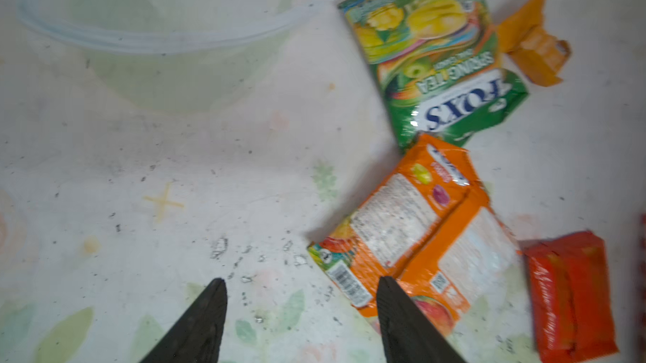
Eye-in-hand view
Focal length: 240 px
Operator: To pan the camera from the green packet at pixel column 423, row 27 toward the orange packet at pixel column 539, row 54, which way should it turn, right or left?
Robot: right
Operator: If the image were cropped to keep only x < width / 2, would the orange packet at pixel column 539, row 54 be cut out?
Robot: yes
